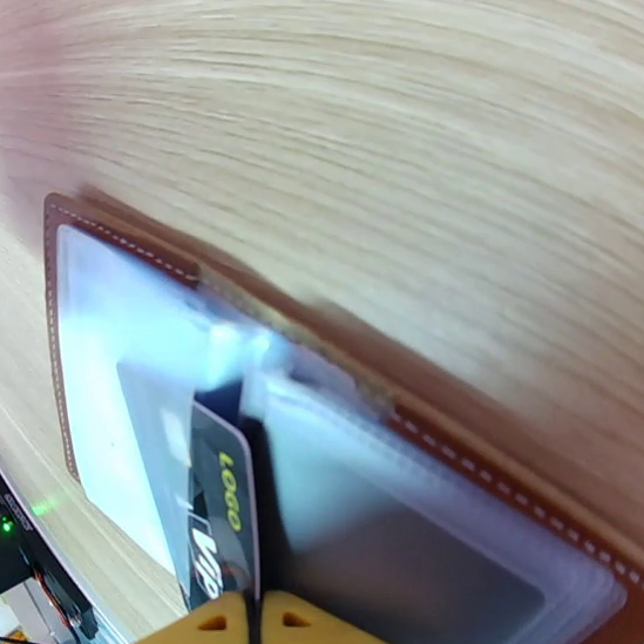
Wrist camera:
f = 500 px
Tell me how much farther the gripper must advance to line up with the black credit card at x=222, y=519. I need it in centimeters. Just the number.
1.1

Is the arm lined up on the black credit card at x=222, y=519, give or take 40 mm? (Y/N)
Y

